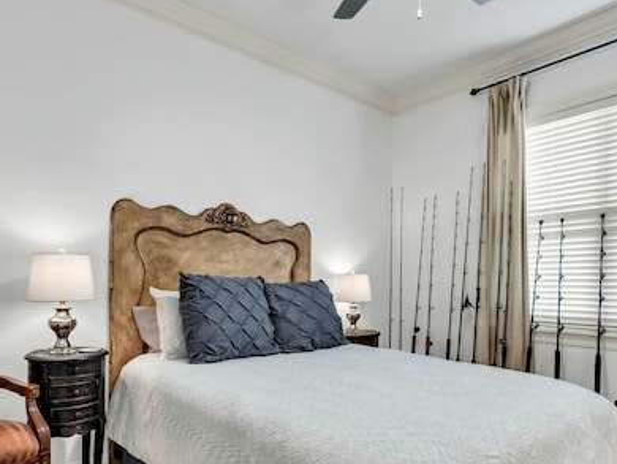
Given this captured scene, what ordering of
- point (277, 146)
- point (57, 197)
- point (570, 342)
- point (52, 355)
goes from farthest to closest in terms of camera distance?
point (277, 146)
point (570, 342)
point (57, 197)
point (52, 355)

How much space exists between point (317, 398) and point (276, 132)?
241 centimetres

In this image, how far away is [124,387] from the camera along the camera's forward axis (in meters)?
2.20

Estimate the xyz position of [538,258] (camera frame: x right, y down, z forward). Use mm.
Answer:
(1656, 210, 3206)

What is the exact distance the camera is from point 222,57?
10.6ft

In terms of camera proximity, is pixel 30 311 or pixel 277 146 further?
pixel 277 146

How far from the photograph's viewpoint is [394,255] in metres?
4.21

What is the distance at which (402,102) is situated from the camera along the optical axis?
431 centimetres

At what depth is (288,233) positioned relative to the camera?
135 inches

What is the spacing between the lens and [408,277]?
13.4ft

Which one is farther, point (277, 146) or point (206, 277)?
point (277, 146)

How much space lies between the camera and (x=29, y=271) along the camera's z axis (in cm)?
230

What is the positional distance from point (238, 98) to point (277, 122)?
0.36 meters

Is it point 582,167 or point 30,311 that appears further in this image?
point 582,167

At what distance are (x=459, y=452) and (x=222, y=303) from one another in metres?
1.55

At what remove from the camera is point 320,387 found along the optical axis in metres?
1.65

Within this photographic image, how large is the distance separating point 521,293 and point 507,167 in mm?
942

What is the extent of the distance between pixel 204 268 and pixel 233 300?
0.59 metres

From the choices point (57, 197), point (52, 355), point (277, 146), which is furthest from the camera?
point (277, 146)

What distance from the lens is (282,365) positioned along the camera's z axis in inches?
82.1

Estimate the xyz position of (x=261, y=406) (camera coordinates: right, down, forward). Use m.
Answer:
(-0.16, 0.59, 1.42)

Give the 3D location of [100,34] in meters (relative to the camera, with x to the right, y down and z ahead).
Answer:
(-1.20, -1.11, 2.70)

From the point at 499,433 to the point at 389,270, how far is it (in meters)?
3.03
